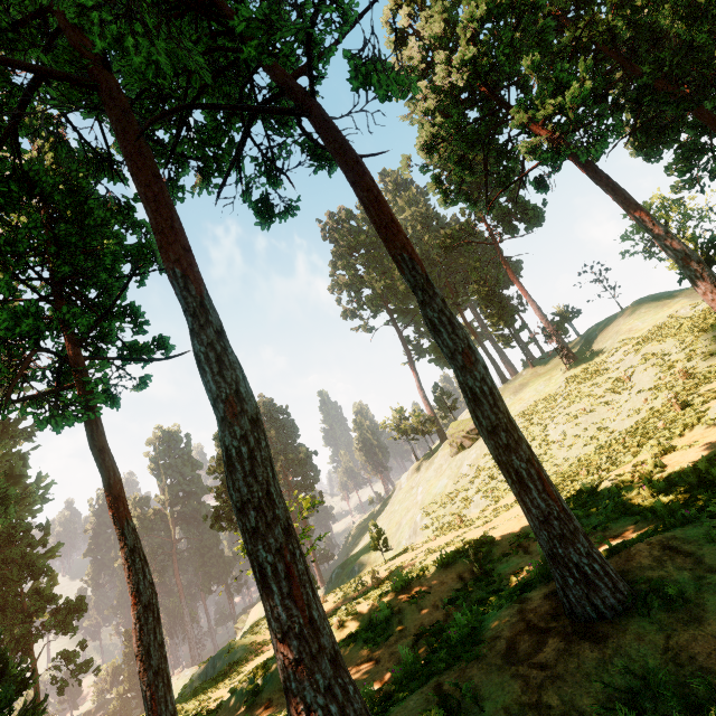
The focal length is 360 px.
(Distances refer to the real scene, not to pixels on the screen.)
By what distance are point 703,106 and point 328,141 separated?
26.6 metres

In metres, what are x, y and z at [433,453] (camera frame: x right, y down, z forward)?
(11.55, 14.63, 54.75)

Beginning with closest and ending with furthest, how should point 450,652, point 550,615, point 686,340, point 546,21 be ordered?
point 550,615 → point 450,652 → point 546,21 → point 686,340

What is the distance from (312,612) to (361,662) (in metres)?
6.10

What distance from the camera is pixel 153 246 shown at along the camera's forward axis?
47.7 ft

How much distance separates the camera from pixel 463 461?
38.2 meters

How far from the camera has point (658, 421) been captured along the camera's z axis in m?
15.5

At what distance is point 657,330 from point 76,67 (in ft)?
117

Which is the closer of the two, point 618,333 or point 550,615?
point 550,615

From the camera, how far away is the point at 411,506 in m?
40.8

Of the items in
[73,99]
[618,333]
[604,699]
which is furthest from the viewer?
[618,333]

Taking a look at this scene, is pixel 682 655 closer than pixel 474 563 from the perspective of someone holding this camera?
Yes

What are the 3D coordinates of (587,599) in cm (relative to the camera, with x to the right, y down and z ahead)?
(310, 325, 482)

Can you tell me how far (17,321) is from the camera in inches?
358

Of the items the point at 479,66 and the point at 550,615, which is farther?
the point at 479,66

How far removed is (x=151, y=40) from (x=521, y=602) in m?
12.1

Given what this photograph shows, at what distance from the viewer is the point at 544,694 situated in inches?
161

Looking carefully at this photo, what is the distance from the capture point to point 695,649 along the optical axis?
3896mm

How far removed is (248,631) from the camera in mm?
30219

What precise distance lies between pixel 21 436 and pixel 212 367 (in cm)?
5276

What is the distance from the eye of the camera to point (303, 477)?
7069cm

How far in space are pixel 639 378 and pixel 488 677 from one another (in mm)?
24947

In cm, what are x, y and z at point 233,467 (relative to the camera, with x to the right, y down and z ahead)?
(-196, 171, 561)
